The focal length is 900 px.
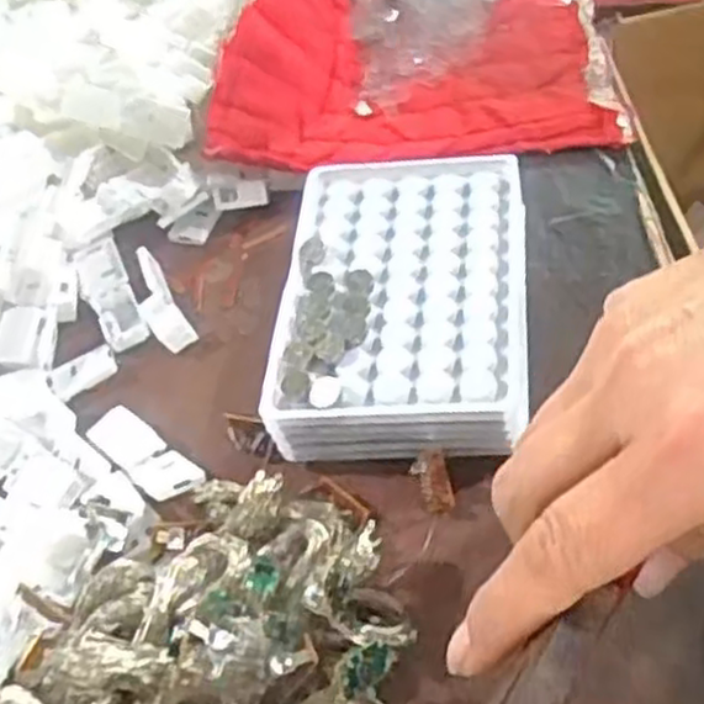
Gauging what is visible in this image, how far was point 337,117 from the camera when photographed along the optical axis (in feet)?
1.49

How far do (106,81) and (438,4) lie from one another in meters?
0.19

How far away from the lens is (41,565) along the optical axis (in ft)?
1.12

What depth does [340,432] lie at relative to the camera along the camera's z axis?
0.33m

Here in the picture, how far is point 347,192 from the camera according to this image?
1.296 ft

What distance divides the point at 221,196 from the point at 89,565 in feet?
0.59

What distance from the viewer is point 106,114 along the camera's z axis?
16.48 inches

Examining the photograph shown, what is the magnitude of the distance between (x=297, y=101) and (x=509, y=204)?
0.435 ft

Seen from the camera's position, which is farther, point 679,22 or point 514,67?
point 679,22

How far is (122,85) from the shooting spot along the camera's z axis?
0.42 m

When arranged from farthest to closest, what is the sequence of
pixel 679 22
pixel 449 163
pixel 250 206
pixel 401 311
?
pixel 679 22
pixel 250 206
pixel 449 163
pixel 401 311

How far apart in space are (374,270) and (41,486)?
15.1 centimetres

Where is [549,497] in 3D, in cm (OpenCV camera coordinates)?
(4.8, 3.5, 21.8)

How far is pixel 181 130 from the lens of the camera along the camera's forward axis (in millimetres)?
426

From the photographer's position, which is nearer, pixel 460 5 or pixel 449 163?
pixel 449 163

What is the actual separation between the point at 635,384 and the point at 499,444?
0.12 m

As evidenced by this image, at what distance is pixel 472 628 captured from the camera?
0.757 feet

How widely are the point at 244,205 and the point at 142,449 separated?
0.422 feet

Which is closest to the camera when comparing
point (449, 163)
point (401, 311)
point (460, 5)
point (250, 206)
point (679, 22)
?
point (401, 311)

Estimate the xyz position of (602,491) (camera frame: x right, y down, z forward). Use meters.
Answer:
(0.057, 0.031, 0.204)

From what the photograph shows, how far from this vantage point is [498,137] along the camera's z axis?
42.8 centimetres

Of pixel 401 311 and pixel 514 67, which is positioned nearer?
pixel 401 311

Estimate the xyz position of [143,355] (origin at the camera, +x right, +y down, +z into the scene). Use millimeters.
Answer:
(-89, 0, 403)
